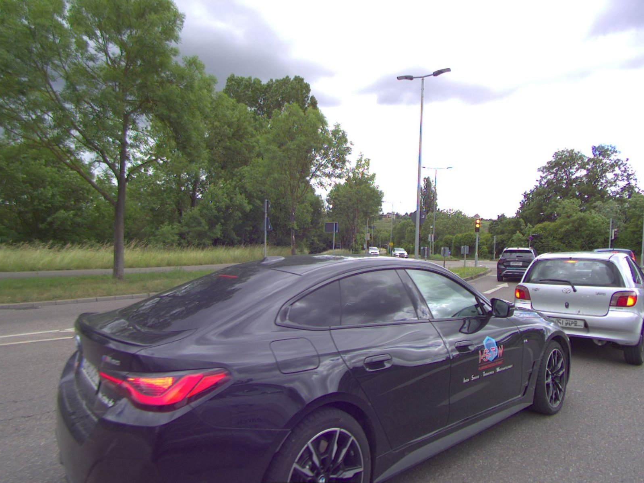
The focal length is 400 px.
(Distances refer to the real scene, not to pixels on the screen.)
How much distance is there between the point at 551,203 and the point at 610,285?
2084 inches

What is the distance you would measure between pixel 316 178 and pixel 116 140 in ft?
45.1

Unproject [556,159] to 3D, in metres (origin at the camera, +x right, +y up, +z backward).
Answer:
(30.42, 10.23, -52.34)

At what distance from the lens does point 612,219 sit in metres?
42.6

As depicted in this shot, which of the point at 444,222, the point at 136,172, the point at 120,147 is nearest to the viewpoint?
the point at 120,147

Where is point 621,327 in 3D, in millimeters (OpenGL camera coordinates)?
(3970, -1091, -5359)

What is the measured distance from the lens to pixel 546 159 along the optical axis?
5204cm

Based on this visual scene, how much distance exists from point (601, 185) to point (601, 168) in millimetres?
2254

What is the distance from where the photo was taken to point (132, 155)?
46.9 ft

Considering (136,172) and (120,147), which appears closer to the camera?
(120,147)

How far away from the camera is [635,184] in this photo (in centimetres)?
4656

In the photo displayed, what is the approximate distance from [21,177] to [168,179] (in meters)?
11.9

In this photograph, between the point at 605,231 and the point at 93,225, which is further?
the point at 93,225

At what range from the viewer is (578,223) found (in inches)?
1695

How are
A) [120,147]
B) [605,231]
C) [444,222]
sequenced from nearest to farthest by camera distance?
1. [120,147]
2. [605,231]
3. [444,222]

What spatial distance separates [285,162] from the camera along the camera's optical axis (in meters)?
23.8

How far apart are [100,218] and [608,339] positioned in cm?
5175

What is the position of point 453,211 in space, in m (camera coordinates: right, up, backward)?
(25.52, 5.59, -78.31)

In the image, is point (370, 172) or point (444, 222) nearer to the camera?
point (370, 172)

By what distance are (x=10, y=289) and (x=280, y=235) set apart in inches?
1515

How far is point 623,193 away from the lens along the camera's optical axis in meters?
46.1

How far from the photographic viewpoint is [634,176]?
4723 cm

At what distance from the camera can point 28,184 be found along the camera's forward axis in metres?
32.4
